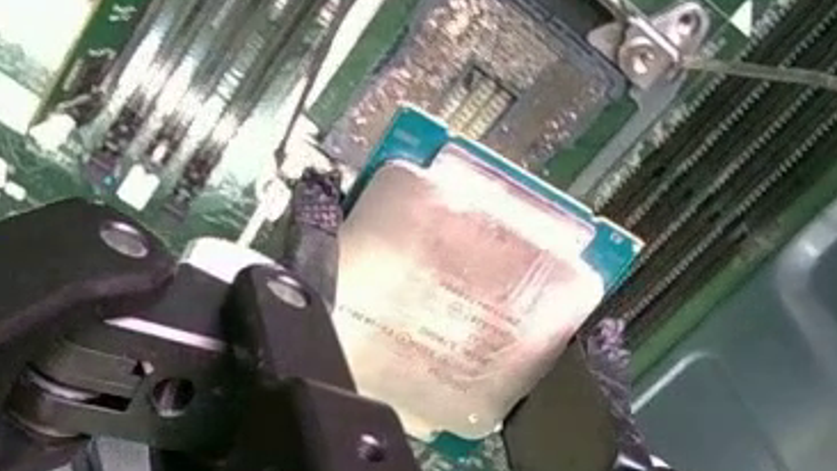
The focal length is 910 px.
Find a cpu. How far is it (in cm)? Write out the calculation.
Location: (467, 298)
Opposite edges: (342, 225), (557, 355)
Span in pixels = √((557 - 342)² + (355 - 225)²) = 251 px
Physical span ≈ 4.2 cm
Distance from the camera = focal length × physical span / span in pixels = 910 × 4.2 / 251 = 15.2 cm
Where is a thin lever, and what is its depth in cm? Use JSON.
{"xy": [810, 76], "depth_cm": 21.6}
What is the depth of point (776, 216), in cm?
23.7
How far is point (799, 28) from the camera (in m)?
0.212
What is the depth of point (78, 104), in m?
0.213
